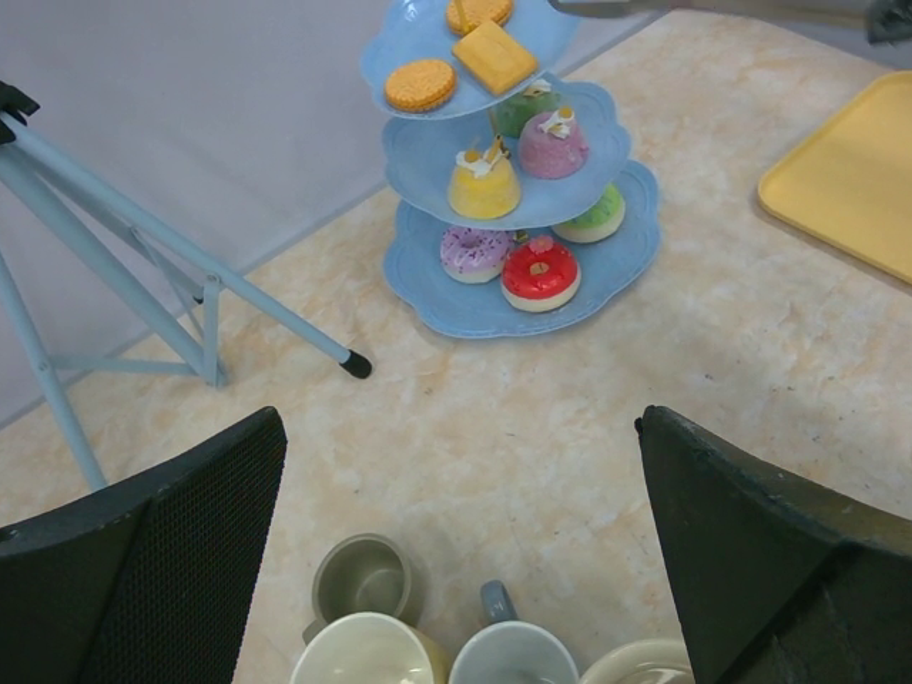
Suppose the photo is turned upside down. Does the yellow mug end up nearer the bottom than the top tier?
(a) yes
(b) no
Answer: (b) no
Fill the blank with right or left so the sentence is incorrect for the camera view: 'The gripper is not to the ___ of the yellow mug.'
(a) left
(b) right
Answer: (b) right
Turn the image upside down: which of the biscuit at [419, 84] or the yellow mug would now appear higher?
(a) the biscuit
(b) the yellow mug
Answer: (b) the yellow mug
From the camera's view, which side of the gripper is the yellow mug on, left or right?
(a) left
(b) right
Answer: (a) left
